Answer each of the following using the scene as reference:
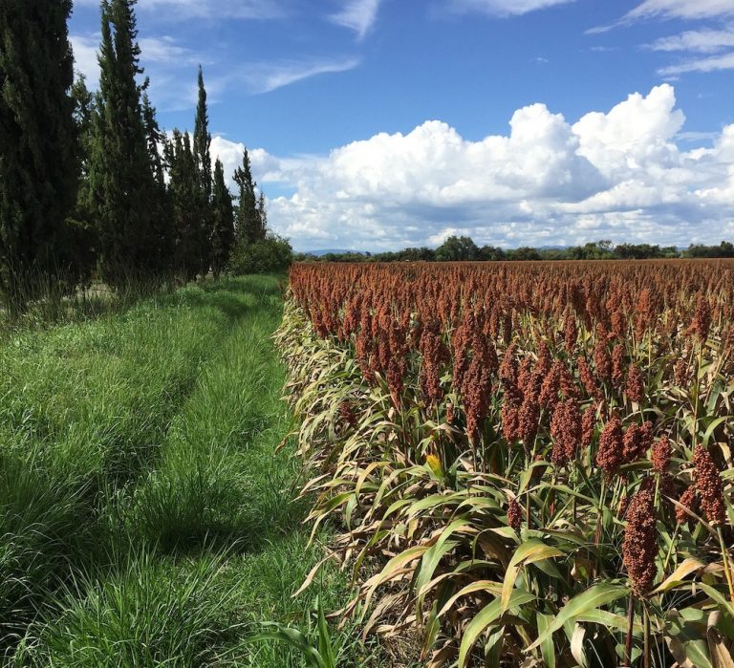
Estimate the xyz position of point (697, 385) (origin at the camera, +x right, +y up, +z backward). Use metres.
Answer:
(1.59, -0.25, -2.34)

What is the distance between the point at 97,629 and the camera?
1847 millimetres

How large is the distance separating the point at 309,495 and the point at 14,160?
35.4ft

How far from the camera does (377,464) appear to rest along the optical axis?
8.23ft

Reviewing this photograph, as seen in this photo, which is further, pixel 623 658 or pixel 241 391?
pixel 241 391

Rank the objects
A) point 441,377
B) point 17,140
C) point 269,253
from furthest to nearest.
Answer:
point 269,253, point 17,140, point 441,377

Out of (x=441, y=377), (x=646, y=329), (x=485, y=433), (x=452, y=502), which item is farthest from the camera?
(x=646, y=329)

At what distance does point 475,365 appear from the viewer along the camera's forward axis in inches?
86.0

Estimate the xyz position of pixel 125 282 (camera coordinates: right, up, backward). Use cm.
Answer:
(-775, 166, -1562)

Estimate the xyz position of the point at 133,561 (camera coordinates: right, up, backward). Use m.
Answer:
(-1.17, -1.14, -2.44)

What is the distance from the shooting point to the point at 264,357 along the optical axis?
25.1ft

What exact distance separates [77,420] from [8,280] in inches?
311

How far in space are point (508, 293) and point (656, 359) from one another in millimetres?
2403

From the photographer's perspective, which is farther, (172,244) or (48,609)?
(172,244)

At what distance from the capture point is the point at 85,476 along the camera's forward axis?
3277 millimetres

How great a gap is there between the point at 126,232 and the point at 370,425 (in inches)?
621

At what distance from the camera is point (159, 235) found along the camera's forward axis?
18844mm

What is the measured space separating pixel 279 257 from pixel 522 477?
38480 millimetres

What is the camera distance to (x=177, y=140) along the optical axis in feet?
86.8

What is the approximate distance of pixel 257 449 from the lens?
14.0ft

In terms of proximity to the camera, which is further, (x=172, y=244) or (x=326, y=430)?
(x=172, y=244)

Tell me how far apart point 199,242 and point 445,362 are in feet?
84.9

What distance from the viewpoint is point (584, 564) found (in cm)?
165
